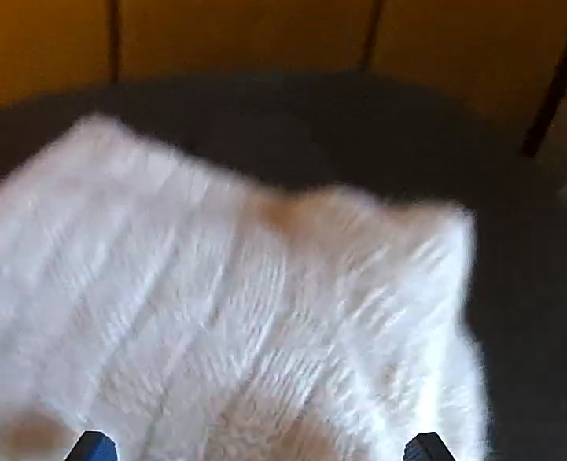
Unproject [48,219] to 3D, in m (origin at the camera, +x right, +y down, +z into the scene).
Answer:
(-0.098, -0.007, 0.185)

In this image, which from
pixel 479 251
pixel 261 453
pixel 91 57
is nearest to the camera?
pixel 261 453

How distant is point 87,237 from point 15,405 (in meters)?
0.073

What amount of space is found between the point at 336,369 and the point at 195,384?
4.3 cm

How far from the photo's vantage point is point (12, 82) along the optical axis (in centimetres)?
55.4

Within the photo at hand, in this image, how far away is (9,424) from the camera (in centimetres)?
11.9

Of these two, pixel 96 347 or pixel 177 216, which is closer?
pixel 96 347

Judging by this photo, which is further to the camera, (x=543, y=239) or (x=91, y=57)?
(x=91, y=57)

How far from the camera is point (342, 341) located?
0.494 ft

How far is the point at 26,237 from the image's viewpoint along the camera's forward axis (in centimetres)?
17.6

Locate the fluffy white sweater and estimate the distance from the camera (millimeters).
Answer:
[196, 385], 137 millimeters

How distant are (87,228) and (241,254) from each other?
0.208 ft

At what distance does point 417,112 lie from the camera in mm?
490

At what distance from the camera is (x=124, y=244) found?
0.176 meters

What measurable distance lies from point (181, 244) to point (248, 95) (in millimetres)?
314

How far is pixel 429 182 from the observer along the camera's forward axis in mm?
383

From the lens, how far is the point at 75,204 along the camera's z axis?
19.4 centimetres

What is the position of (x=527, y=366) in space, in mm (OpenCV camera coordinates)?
(144, 74, 249)
